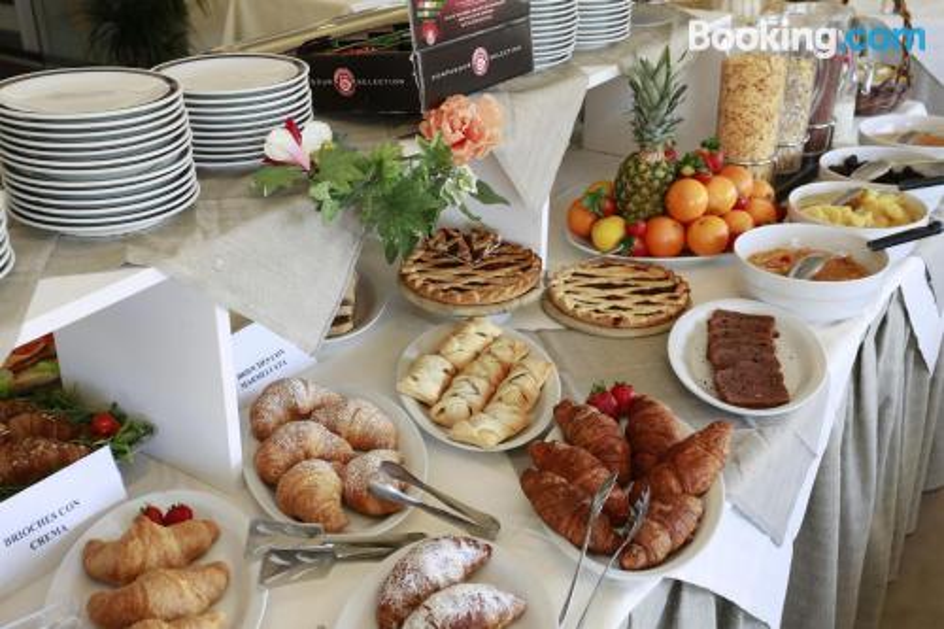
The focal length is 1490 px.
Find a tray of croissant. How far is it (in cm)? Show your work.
Pixel: (635, 469)
Opposite edges: (531, 461), (724, 503)
Size in pixels = sqrt((724 - 531)^2 + (503 - 461)^2) = 198 px
Actual size: about 26.1 cm
Depth = focal length * actual size / size in pixels = 1490 * 26.1 / 198 = 196.4 cm
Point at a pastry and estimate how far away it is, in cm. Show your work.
Pixel: (471, 269)
Opposite edges: (401, 267), (539, 269)
Size in pixels = sqrt((539 - 401)^2 + (269 - 267)^2) = 138 px
Actual size: about 22.9 cm
Depth = focal length * actual size / size in pixels = 1490 * 22.9 / 138 = 247.3 cm
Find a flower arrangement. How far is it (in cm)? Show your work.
Pixel: (389, 170)
Opposite edges: (253, 184), (499, 142)
Size in pixels = sqrt((499 - 253)^2 + (184 - 142)^2) = 250 px
Actual size: about 35.2 cm
Depth = focal length * actual size / size in pixels = 1490 * 35.2 / 250 = 209.8 cm
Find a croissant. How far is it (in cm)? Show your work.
Pixel: (148, 550)
Opposite edges: (85, 565), (218, 531)
Size in pixels = sqrt((218 - 85)^2 + (565 - 531)^2) = 137 px
Actual size: about 17.1 cm
Depth = focal length * actual size / size in pixels = 1490 * 17.1 / 137 = 186.0 cm
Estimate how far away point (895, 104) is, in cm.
341.1
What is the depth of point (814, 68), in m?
2.975
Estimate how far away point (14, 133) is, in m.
1.764
